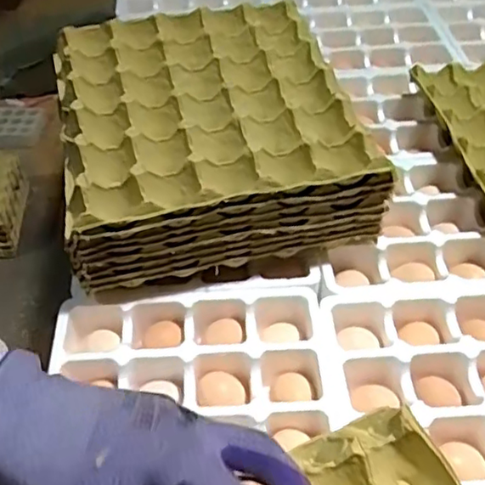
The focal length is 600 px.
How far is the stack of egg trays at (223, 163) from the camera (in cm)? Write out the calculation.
Endpoints: (65, 165), (394, 165)
Physical span ≈ 33.7 cm
Span in the image = 394 − 65 = 329 px
Distance = focal length × physical span ÷ span in the image = 600 × 33.7 ÷ 329 = 61.5 cm
